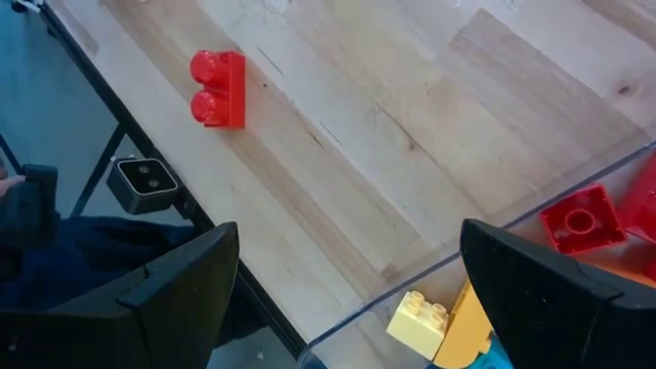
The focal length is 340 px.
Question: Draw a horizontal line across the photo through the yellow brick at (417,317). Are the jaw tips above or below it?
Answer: The jaw tips appear above the yellow brick at (417,317) in the photo.

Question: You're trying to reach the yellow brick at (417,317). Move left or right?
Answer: Confirmed: right.

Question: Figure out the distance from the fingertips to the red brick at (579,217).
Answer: 14 cm, roughly.

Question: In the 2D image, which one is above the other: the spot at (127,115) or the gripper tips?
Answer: In the 2D image, the spot at (127,115) is above the gripper tips.

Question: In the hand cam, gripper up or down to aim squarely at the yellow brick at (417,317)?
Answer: Go down.

